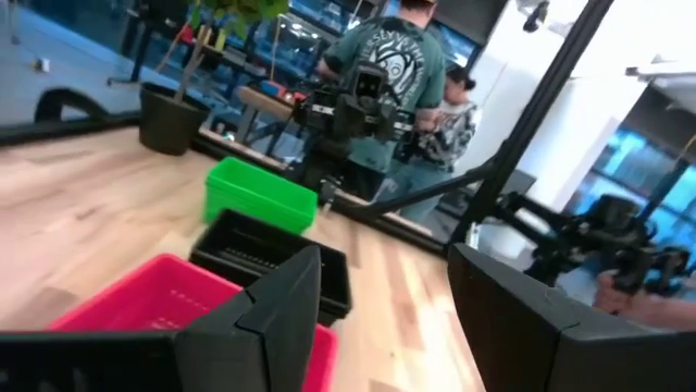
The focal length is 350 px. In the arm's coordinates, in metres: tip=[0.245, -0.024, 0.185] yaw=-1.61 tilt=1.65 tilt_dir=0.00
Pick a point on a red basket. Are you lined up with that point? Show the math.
Red basket: pixel (170, 292)
Going straight down, the gripper lands: below the picture
Offset right in the picture ≈ -0.082 m
Offset up in the picture ≈ 0.099 m
Picture right, in the arm's axes = (cos(yaw), sin(yaw)) = (cos(-1.61), sin(-1.61)) = (-0.039, -0.999)
Picture up, in the arm's axes = (-sin(yaw), cos(yaw)) = (0.999, -0.039)
Move = offset right × picture right + offset up × picture up = -0.082 × (-0.039, -0.999) + 0.099 × (0.999, -0.039) = (0.102, 0.078) m
New position = tip + move = (0.245, -0.024) + (0.102, 0.078) = (0.347, 0.054) m
Length of the move = √(0.102² + 0.078²) = 0.128 m
Lined up (within 0.02 m)? 0.128 ≥ 0.02, so no
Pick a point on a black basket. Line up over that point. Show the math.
Black basket: pixel (243, 246)
Going straight down, the gripper lands: below the picture
Offset right in the picture ≈ -0.074 m
Offset up in the picture ≈ 0.287 m
Picture right, in the arm's axes = (cos(yaw), sin(yaw)) = (cos(-1.61), sin(-1.61)) = (-0.039, -0.999)
Picture up, in the arm's axes = (-sin(yaw), cos(yaw)) = (0.999, -0.039)
Move = offset right × picture right + offset up × picture up = -0.074 × (-0.039, -0.999) + 0.287 × (0.999, -0.039) = (0.290, 0.063) m
New position = tip + move = (0.245, -0.024) + (0.290, 0.063) = (0.535, 0.039) m
Length of the move = √(0.290² + 0.063²) = 0.297 m
Lined up to begin with (within 0.02 m)? 0.297 ≥ 0.02, so no
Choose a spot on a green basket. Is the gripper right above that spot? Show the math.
Green basket: pixel (237, 196)
Going straight down, the gripper lands: below the picture
Offset right in the picture ≈ -0.114 m
Offset up in the picture ≈ 0.345 m
Picture right, in the arm's axes = (cos(yaw), sin(yaw)) = (cos(-1.61), sin(-1.61)) = (-0.039, -0.999)
Picture up, in the arm's axes = (-sin(yaw), cos(yaw)) = (0.999, -0.039)
Move = offset right × picture right + offset up × picture up = -0.114 × (-0.039, -0.999) + 0.345 × (0.999, -0.039) = (0.349, 0.100) m
New position = tip + move = (0.245, -0.024) + (0.349, 0.100) = (0.594, 0.076) m
Length of the move = √(0.349² + 0.100²) = 0.363 m
Lined up (within 0.02 m)? 0.363 ≥ 0.02, so no
